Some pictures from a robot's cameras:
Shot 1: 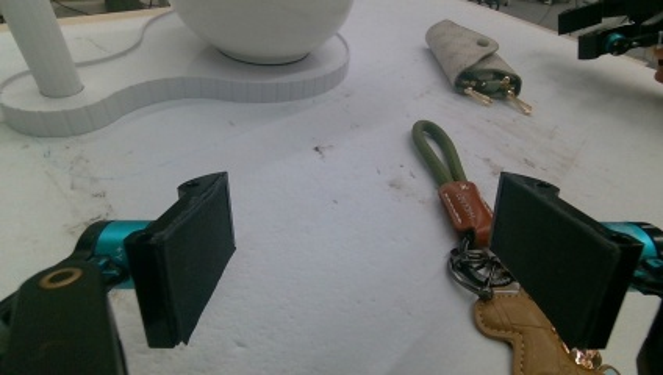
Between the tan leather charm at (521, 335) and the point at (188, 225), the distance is 12.9 centimeters.
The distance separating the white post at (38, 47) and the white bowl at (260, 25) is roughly 11.4 centimeters.
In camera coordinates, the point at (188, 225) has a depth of 7.5 centimeters.
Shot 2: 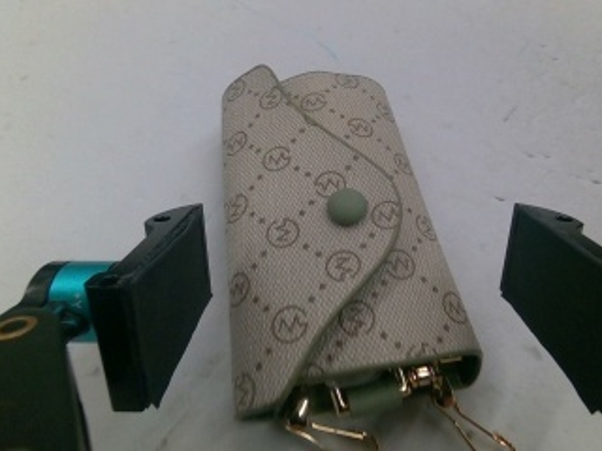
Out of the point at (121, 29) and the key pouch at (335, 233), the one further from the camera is the point at (121, 29).
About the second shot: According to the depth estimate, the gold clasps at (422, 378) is 9.3 centimeters from the camera.
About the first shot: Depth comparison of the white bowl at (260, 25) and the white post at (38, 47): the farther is the white bowl.
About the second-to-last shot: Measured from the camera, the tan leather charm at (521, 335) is 13.1 centimeters away.
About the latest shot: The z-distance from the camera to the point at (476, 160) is 15.5 centimeters.
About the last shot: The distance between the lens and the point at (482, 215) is 14.1 centimeters.
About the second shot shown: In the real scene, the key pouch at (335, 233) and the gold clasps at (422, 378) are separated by 3.9 centimeters, point to point.
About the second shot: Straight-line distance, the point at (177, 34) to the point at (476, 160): 14.5 centimeters.
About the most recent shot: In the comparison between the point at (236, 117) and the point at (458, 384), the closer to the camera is the point at (458, 384).
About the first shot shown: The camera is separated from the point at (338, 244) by 15.5 centimeters.
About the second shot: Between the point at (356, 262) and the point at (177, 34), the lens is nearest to the point at (356, 262).
